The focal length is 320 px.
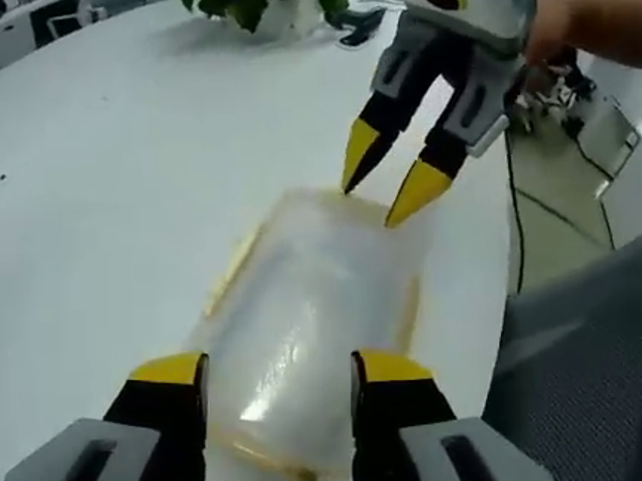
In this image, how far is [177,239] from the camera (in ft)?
0.859

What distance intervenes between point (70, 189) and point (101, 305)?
0.523 feet

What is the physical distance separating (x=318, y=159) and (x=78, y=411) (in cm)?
34.9

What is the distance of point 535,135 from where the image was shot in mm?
2418

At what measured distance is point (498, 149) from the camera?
1.514 feet

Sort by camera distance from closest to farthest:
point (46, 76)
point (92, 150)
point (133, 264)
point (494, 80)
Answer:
1. point (494, 80)
2. point (133, 264)
3. point (92, 150)
4. point (46, 76)

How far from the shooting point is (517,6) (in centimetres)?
9.8

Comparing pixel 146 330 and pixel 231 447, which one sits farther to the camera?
pixel 146 330

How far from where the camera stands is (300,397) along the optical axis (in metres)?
0.203

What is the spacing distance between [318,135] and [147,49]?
470 millimetres

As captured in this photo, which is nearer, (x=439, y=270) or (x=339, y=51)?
(x=439, y=270)

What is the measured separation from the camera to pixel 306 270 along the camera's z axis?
263 mm

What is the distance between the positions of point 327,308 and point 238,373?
0.086 metres

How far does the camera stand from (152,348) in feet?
0.661

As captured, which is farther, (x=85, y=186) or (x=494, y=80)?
(x=85, y=186)

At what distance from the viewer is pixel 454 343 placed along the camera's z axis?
0.813ft

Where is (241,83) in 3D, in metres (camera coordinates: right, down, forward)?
(-0.124, -0.246, 0.443)

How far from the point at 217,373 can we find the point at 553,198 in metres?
2.485

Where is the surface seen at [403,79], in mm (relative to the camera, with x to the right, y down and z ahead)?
(55, -102, 180)

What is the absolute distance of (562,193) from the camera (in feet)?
6.347

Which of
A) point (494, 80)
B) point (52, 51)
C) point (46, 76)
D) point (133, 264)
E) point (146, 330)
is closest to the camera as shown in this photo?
point (494, 80)

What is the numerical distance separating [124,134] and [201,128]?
107mm

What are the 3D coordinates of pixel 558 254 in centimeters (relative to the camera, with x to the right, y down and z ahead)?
(146.5, 13.2, 154.1)
